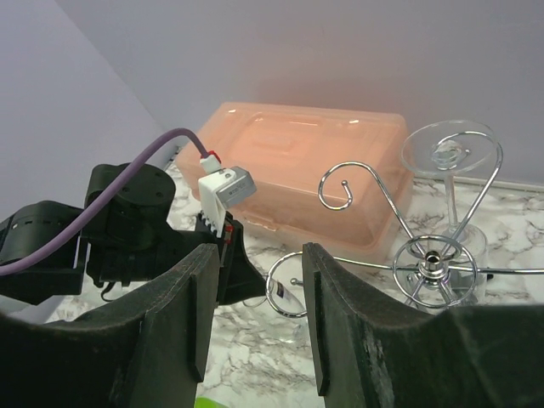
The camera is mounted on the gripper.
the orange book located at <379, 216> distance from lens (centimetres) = Orange book not found.
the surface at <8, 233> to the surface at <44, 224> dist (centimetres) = 3.3
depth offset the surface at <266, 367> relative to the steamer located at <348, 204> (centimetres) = No steamer in this image.
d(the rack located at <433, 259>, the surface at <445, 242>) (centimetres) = 2.4
